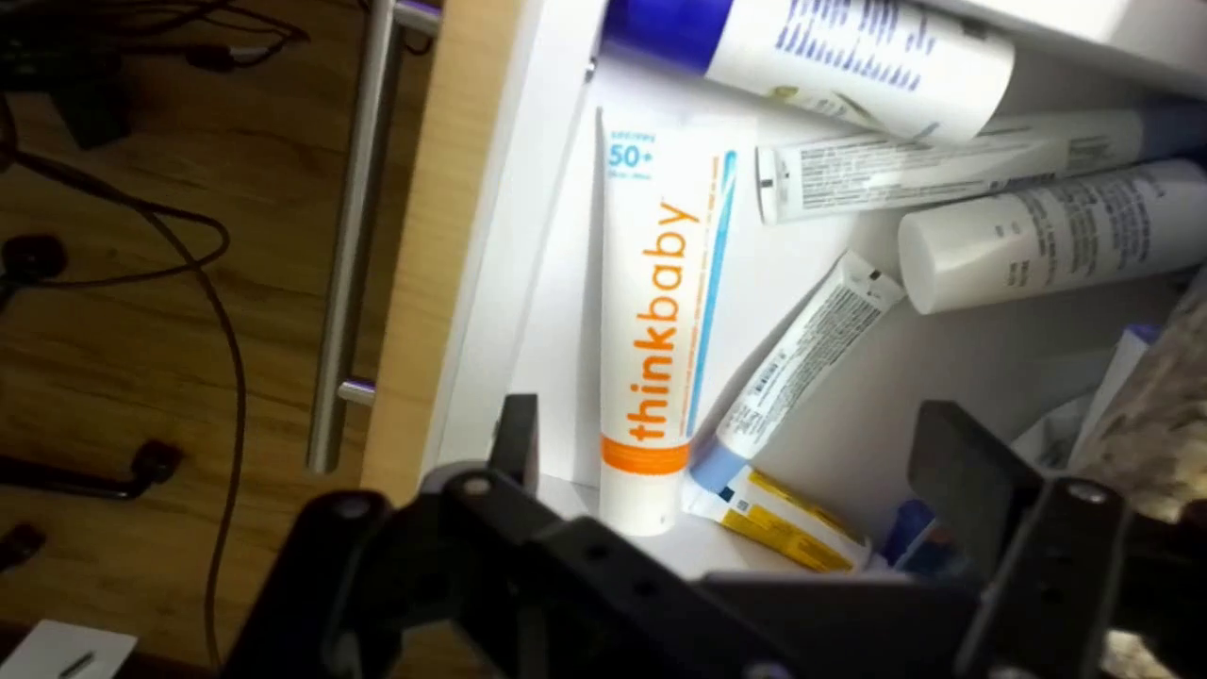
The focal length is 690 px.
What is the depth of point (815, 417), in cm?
28.9
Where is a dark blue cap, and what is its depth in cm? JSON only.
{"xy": [668, 29], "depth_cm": 20.8}
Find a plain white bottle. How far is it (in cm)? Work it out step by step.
Pixel: (1104, 227)
Opposite edges: (1047, 187), (1066, 289)
Size in pixels = √((1066 − 1047)² + (289 − 187)²) = 104 px
True size ≈ 3.5 cm
Distance from the camera = focal length × true size / size in pixels = 690 × 3.5 / 104 = 23.2 cm
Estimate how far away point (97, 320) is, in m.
1.090
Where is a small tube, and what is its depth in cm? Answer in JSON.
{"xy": [672, 158], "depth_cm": 24.3}
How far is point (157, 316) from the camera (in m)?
1.084
